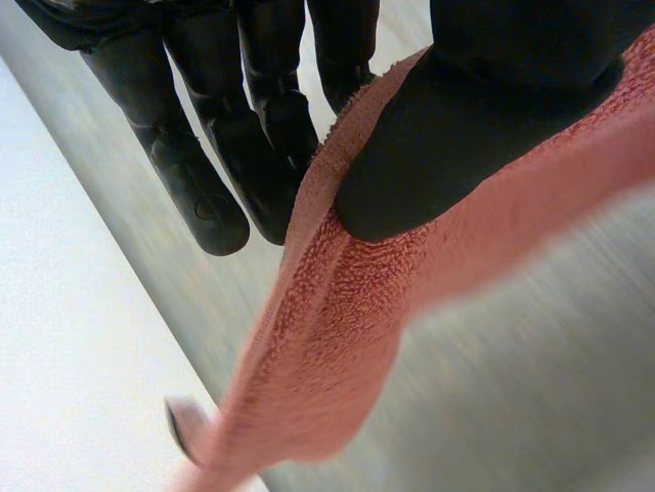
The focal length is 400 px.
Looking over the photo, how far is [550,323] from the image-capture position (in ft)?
1.745

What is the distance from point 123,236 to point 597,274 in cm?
69.9

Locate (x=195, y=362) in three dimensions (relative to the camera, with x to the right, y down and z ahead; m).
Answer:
(-0.198, 0.169, 0.600)

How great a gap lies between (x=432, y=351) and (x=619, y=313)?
0.246 metres

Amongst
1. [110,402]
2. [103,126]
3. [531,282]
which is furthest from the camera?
[103,126]

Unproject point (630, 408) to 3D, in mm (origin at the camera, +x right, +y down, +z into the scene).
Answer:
(381, 200, 501)

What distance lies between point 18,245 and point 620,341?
778 mm

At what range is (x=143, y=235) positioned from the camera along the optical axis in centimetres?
64.1

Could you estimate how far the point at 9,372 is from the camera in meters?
0.406

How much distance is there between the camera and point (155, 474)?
0.451m

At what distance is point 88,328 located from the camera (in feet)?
1.643

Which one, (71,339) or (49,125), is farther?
(49,125)

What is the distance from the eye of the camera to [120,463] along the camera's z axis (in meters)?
0.431

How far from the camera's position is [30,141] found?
62.7 centimetres

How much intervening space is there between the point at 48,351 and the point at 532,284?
60.4 cm

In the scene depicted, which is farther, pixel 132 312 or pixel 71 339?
pixel 132 312

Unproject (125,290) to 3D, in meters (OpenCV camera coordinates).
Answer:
(-0.296, 0.060, 0.583)

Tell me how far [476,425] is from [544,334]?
5.96 inches

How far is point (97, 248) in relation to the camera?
23.36 inches

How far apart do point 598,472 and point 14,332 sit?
0.706 m

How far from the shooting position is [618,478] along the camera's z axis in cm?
49.1

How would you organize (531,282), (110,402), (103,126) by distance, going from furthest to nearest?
(103,126)
(531,282)
(110,402)

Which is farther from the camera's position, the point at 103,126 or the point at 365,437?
the point at 103,126
